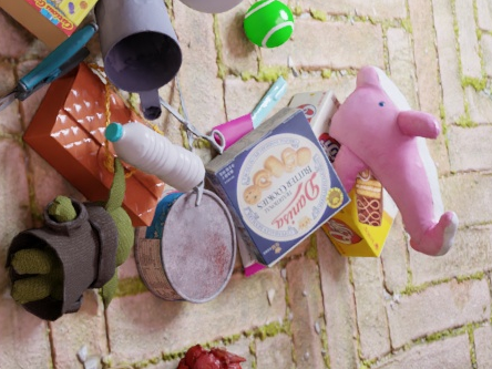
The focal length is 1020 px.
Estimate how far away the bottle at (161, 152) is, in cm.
107.5
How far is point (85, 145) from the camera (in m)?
1.076
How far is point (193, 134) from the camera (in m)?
1.191
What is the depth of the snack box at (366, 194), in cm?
140.4
